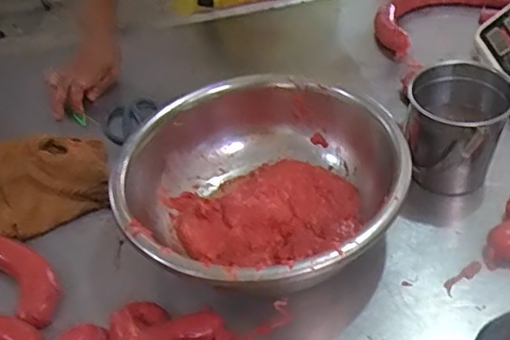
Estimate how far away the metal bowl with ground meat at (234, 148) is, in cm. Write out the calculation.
Edges: (108, 183), (410, 183)
Actual size ≈ 38.3 cm
Apparent size = 410 - 108 = 302 px
Focal length ≈ 570 px
Distance = focal length * actual size / apparent size = 570 * 38.3 / 302 = 72.3 cm
